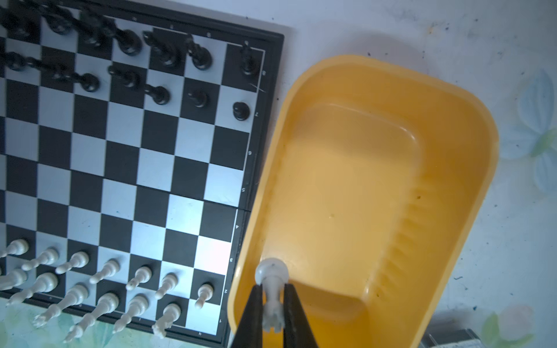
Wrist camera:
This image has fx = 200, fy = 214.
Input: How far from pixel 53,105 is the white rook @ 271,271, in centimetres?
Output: Approx. 26.5 centimetres
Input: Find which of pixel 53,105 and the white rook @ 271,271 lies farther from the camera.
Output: Pixel 53,105
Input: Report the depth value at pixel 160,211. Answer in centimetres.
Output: Approx. 20.4 centimetres
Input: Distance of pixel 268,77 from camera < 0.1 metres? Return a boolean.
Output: False
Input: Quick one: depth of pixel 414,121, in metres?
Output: Approx. 0.184 metres
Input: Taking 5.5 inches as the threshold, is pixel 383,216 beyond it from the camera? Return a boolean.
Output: True
